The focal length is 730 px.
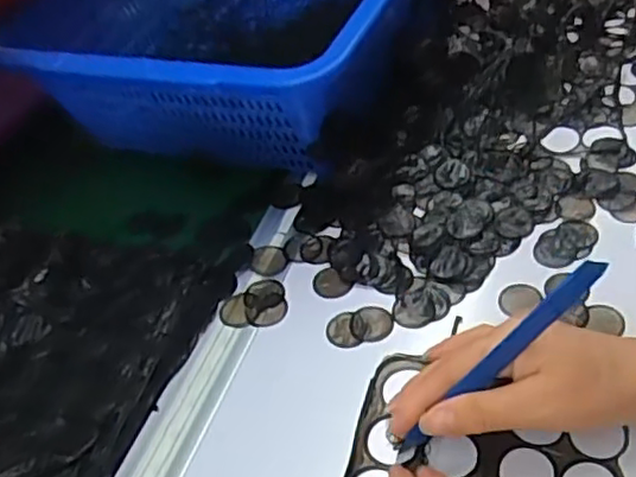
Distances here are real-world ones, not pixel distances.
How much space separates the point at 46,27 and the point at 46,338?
30.3 centimetres

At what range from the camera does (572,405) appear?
34.0 cm

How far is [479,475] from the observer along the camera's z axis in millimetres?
378

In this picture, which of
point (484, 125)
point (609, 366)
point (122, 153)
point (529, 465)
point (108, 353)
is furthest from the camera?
point (122, 153)

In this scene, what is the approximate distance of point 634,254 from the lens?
471mm

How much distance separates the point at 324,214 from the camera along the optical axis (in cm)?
53.3

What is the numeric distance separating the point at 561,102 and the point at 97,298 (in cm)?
38.4

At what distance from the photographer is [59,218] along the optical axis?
1.928 ft

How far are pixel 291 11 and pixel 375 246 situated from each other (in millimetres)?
318

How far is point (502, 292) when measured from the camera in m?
0.463

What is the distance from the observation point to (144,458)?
42.3cm

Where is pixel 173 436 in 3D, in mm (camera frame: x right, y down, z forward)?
(-84, 116, 429)

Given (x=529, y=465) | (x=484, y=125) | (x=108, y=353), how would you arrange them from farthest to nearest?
(x=484, y=125) → (x=108, y=353) → (x=529, y=465)

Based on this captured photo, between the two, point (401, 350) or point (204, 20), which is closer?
point (401, 350)

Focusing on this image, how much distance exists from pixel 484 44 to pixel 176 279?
13.05 inches

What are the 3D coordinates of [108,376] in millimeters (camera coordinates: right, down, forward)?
(-132, 88, 468)

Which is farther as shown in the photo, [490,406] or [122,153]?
[122,153]

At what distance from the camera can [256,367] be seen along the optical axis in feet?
1.486

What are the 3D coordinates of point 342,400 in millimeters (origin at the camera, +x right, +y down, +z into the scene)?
(15, 96, 426)

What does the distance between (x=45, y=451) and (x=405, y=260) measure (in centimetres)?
25.1

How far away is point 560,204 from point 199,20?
40.2 centimetres

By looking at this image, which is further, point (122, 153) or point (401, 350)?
point (122, 153)

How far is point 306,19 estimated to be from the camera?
0.706 metres
